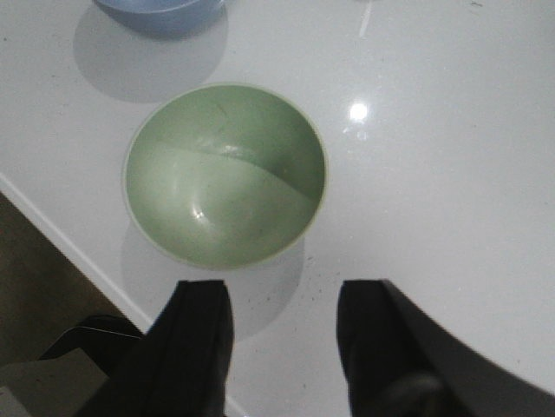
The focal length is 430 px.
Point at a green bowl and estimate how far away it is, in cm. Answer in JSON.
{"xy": [224, 173], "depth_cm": 32.3}
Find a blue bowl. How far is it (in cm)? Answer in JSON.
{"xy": [153, 17], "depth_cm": 33.3}
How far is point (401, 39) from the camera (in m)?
0.383
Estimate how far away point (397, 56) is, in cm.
37.7
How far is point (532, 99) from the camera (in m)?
0.363
